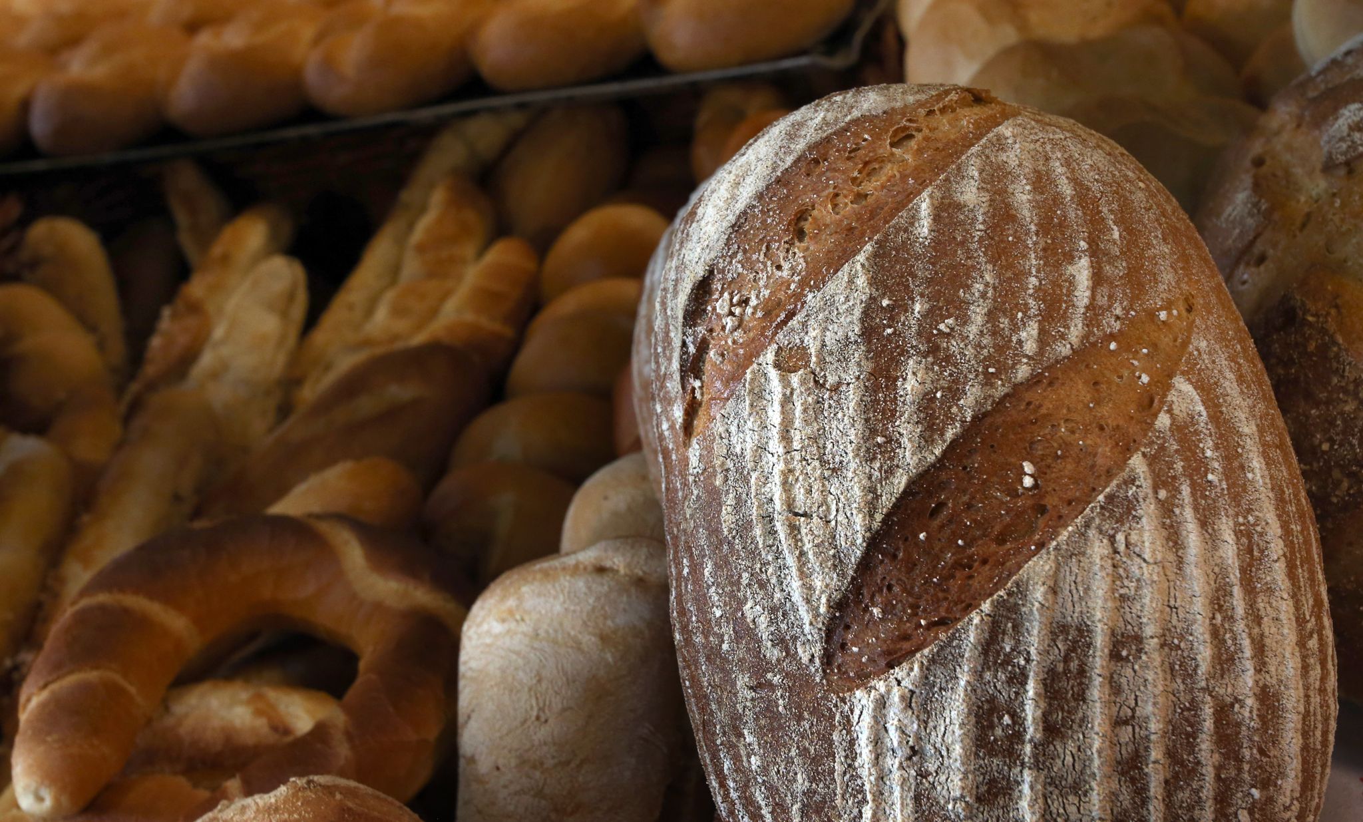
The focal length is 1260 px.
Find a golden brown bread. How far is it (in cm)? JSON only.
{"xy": [364, 426], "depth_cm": 81.0}
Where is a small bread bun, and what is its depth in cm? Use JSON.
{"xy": [540, 435], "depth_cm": 77.7}
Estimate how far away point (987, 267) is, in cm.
45.3
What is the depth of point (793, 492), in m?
0.454
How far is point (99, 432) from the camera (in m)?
0.891
